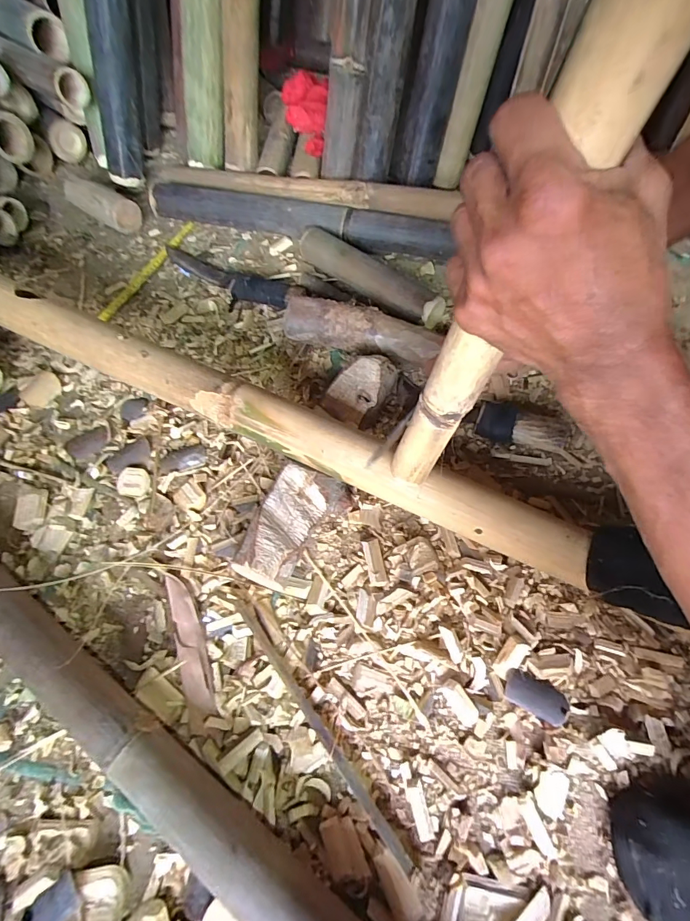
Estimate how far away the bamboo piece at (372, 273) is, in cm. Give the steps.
Edges: (299, 239), (426, 309)
Actual span ≈ 23.4 cm
Span in pixels = √((426 − 299)² + (309 − 239)²) = 145 px
Focal length ≈ 400 px
Depth = focal length × actual span ÷ span in pixels = 400 × 23.4 ÷ 145 = 64.6 cm
